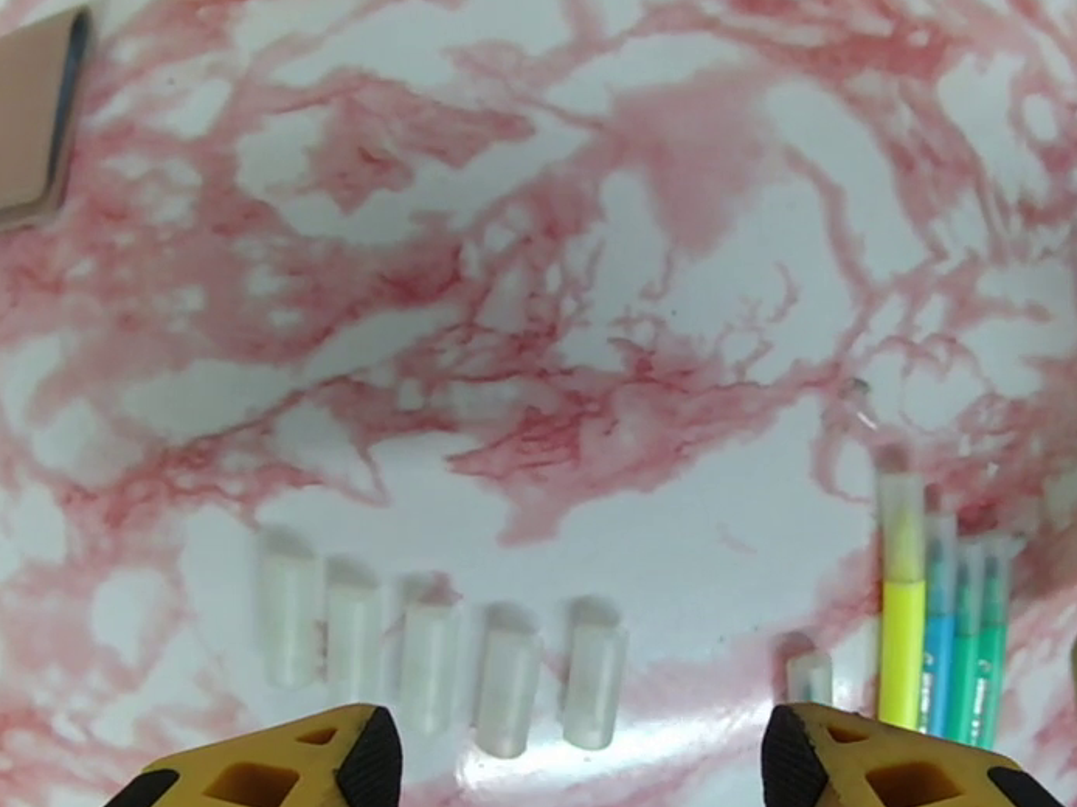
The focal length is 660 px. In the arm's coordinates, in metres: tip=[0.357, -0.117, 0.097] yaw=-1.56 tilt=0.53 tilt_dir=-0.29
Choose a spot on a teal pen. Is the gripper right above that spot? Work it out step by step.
Teal pen: at (990, 678)
Spot straight below the gripper: (532, 597)
Error right in the picture ≈ 0.172 m
Error up in the picture ≈ -0.050 m
Picture right, in the arm's axes = (cos(yaw), sin(yaw)) = (cos(-1.56), sin(-1.56)) = (0.011, -1.000)
Picture up, in the arm's axes = (-sin(yaw), cos(yaw)) = (1.000, 0.011)
Move = error right × picture right + error up × picture up = 0.172 × (0.011, -1.000) + (-0.050) × (1.000, 0.011) = (-0.048, -0.173) m
Target = tip + move = (0.357, -0.117) + (-0.048, -0.173) = (0.309, -0.290) m
Length of the move = √((-0.048)² + (-0.173)²) = 0.180 m
Lined up (within 0.02 m)? 0.180 ≥ 0.02, so no
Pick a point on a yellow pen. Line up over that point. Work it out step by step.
Yellow pen: at (903, 616)
Spot straight below the gripper: (532, 597)
Error right in the picture ≈ 0.121 m
Error up in the picture ≈ -0.015 m
Picture right, in the arm's axes = (cos(yaw), sin(yaw)) = (cos(-1.56), sin(-1.56)) = (0.011, -1.000)
Picture up, in the arm's axes = (-sin(yaw), cos(yaw)) = (1.000, 0.011)
Move = error right × picture right + error up × picture up = 0.121 × (0.011, -1.000) + (-0.015) × (1.000, 0.011) = (-0.014, -0.121) m
Target = tip + move = (0.357, -0.117) + (-0.014, -0.121) = (0.343, -0.238) m
Length of the move = √((-0.014)² + (-0.121)²) = 0.122 m
Lined up already (within 0.02 m)? 0.122 ≥ 0.02, so no
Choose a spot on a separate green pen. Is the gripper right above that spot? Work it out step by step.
Separate green pen: at (959, 717)
Spot straight below the gripper: (532, 597)
Error right in the picture ≈ 0.158 m
Error up in the picture ≈ -0.064 m
Picture right, in the arm's axes = (cos(yaw), sin(yaw)) = (cos(-1.56), sin(-1.56)) = (0.011, -1.000)
Picture up, in the arm's axes = (-sin(yaw), cos(yaw)) = (1.000, 0.011)
Move = error right × picture right + error up × picture up = 0.158 × (0.011, -1.000) + (-0.064) × (1.000, 0.011) = (-0.062, -0.159) m
Target = tip + move = (0.357, -0.117) + (-0.062, -0.159) = (0.295, -0.276) m
Length of the move = √((-0.062)² + (-0.159)²) = 0.171 m
Lined up (within 0.02 m)? 0.171 ≥ 0.02, so no
